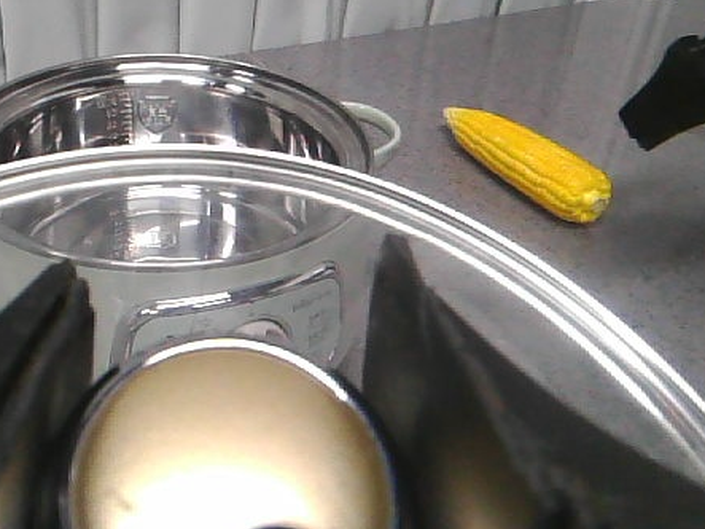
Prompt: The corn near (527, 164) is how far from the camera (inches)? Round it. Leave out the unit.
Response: 25

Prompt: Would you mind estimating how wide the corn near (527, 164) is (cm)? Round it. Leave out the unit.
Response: 5

